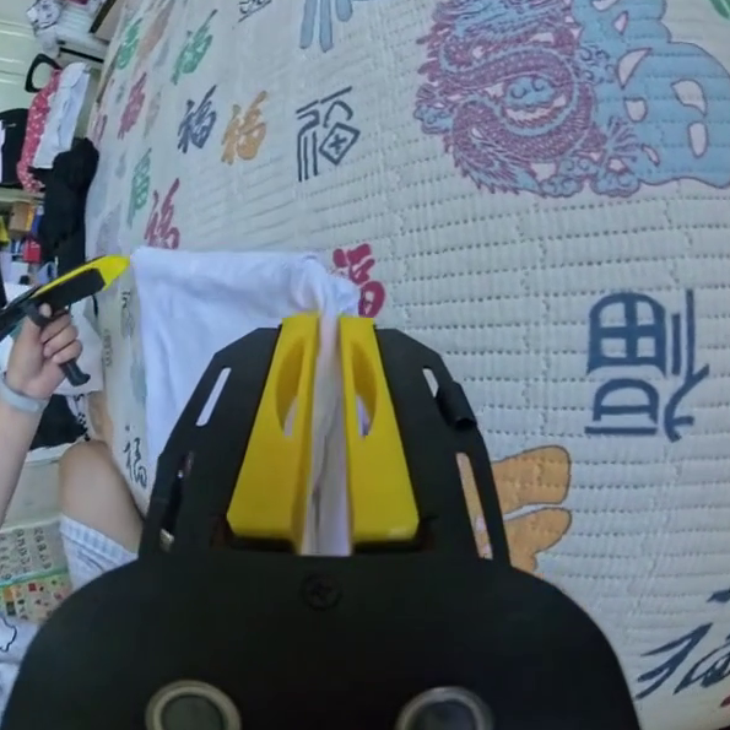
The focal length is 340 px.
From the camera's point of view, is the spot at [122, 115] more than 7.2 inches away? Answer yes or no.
Yes
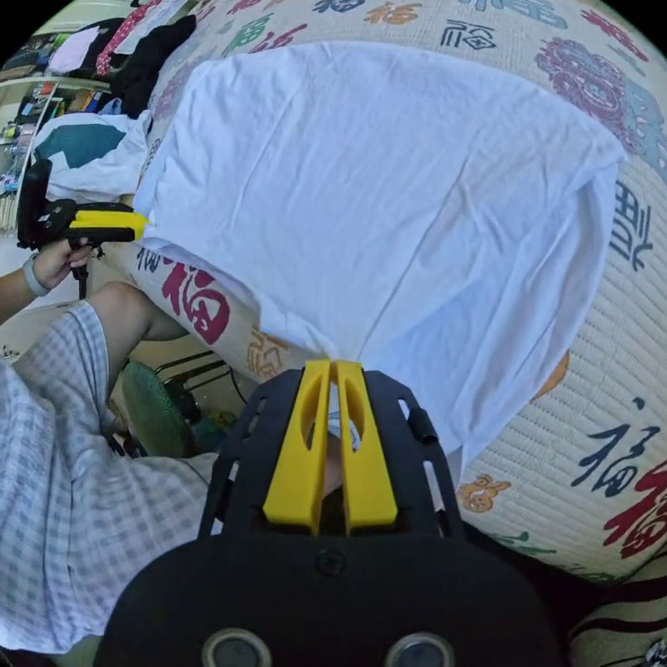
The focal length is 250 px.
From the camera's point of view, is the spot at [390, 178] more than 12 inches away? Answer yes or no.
No
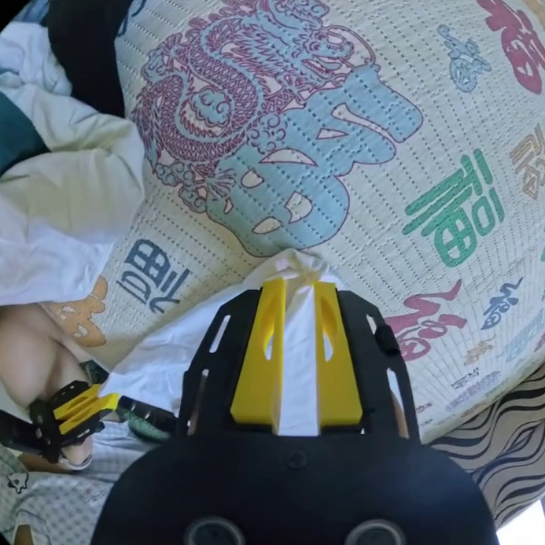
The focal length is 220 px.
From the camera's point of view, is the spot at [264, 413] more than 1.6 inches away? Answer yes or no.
Yes
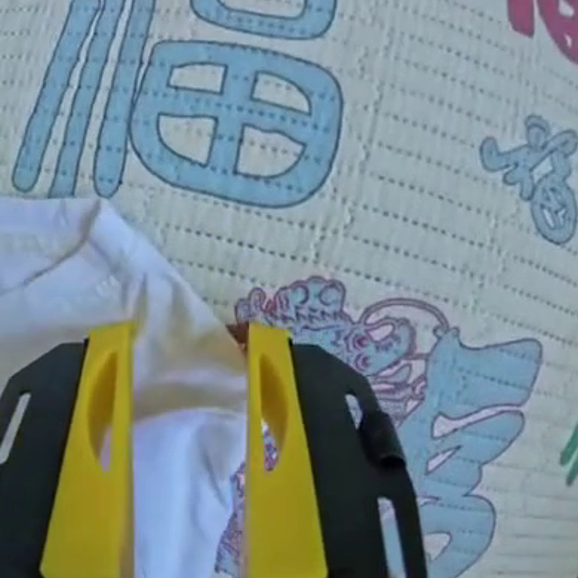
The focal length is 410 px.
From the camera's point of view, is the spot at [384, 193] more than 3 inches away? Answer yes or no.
Yes
